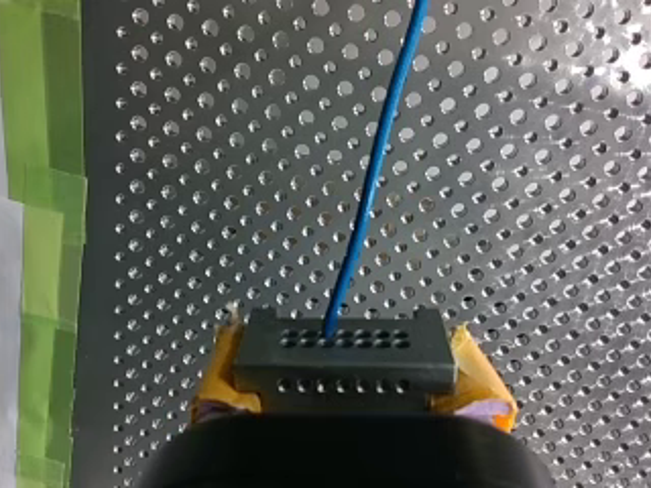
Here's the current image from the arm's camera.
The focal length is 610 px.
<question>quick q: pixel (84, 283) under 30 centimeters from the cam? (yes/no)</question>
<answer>no</answer>
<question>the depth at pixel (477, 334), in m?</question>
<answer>0.405 meters</answer>
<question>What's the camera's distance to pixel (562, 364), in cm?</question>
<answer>40.6 centimeters</answer>
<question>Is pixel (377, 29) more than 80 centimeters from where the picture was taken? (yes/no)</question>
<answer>no</answer>
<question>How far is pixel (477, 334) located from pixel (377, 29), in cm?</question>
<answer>20.3 centimeters</answer>
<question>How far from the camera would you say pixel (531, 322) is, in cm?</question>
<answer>39.6 centimeters</answer>
